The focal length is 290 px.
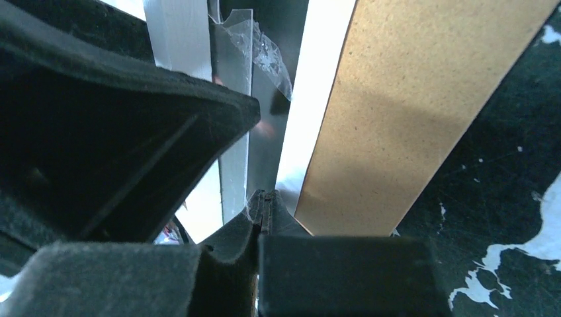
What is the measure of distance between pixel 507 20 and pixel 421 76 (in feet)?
0.064

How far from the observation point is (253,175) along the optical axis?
0.526 feet

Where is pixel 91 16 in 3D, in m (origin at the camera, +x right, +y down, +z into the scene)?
(-0.079, -0.061, 0.118)

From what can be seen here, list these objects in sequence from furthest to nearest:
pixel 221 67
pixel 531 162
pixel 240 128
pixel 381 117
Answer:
pixel 221 67 → pixel 240 128 → pixel 381 117 → pixel 531 162

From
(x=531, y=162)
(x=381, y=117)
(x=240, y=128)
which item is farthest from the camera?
(x=240, y=128)

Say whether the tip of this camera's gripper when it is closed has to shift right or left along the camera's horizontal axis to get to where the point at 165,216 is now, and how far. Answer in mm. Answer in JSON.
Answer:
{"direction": "left", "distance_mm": 33}

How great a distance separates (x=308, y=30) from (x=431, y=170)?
0.182 feet

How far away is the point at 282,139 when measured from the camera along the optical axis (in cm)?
12.5

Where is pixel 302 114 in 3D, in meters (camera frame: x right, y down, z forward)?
(0.008, -0.018, 0.108)

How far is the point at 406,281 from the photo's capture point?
31mm

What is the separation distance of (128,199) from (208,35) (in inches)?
3.19

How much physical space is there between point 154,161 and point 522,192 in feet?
0.325

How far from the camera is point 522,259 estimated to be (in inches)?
2.92

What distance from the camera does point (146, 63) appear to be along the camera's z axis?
0.259 ft

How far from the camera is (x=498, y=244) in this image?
7.7 cm

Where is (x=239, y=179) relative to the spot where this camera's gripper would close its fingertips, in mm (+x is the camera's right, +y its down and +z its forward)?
(-18, -6, 29)

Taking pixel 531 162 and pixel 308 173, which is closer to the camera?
pixel 531 162

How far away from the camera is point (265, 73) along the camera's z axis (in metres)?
0.114

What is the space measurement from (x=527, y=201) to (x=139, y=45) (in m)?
0.160

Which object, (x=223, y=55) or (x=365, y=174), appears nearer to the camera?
(x=365, y=174)

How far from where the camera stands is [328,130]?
10.2 cm

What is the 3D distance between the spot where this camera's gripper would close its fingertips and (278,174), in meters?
0.016

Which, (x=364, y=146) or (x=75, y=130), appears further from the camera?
(x=364, y=146)

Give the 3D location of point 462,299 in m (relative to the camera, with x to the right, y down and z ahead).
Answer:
(0.060, 0.046, 0.095)

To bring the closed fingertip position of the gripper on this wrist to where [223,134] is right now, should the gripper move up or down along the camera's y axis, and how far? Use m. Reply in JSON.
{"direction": "up", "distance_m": 0.028}

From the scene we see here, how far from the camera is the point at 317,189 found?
122 mm
